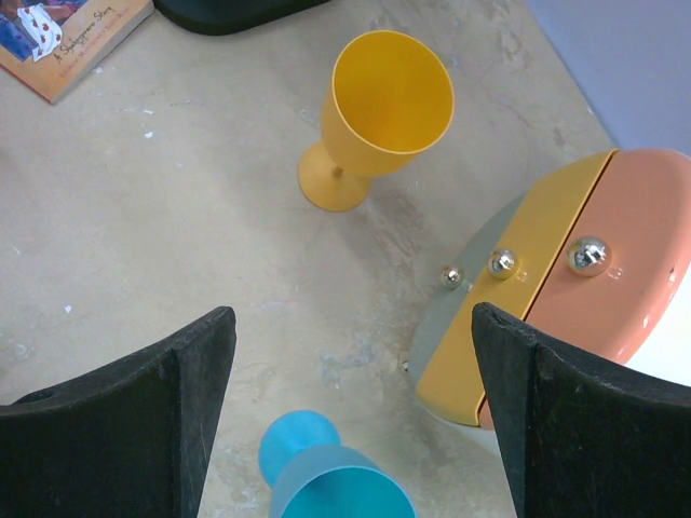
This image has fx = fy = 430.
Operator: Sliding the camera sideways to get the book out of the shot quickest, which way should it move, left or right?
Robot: right
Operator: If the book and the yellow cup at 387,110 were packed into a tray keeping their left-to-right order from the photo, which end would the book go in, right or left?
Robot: left
